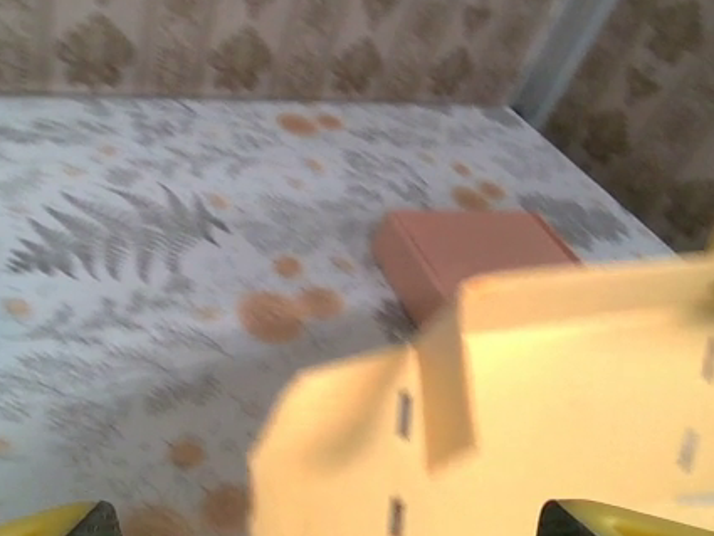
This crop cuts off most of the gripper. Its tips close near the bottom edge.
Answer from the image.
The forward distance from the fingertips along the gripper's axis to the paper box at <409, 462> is 11.6 cm.
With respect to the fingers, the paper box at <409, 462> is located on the right.
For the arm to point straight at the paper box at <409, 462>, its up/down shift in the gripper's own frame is 8.7 cm down.
